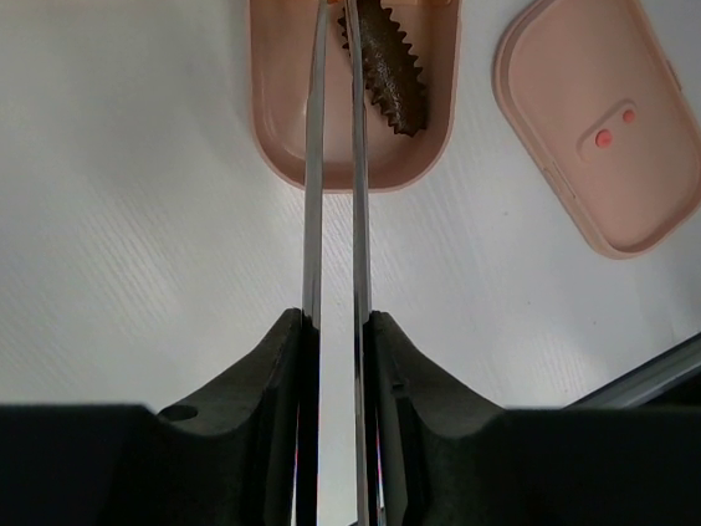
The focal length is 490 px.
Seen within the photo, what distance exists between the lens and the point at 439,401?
0.259 ft

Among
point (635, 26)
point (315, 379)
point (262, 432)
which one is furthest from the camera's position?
point (635, 26)

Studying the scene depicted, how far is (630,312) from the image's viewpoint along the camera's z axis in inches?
14.27

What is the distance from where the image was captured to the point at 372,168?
10.61 inches

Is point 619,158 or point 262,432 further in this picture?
point 619,158

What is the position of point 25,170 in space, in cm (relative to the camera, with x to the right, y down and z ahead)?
(-16.7, -4.7, 24.5)

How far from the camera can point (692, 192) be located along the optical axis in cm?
33.7

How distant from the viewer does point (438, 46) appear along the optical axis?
24.6 centimetres

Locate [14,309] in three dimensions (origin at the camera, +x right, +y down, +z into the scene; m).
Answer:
(-0.186, 0.025, 0.264)

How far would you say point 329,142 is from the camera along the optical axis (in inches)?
10.53

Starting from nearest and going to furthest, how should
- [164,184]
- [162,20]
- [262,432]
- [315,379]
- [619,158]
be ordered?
[262,432] < [315,379] < [162,20] < [164,184] < [619,158]

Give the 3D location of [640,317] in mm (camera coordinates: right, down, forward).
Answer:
(220, 41, 366)

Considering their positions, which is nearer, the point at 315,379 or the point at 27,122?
the point at 315,379

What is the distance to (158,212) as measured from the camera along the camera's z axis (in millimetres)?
265

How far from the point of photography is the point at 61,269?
0.263 m

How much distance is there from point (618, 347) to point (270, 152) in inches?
11.82

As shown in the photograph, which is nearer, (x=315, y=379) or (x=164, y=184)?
(x=315, y=379)

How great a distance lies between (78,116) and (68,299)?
0.101 m

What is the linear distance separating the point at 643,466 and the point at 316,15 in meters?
0.258

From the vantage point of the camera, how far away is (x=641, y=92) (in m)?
0.304

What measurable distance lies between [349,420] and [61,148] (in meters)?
0.242

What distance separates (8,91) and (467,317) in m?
0.293

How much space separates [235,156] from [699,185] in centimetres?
31.4
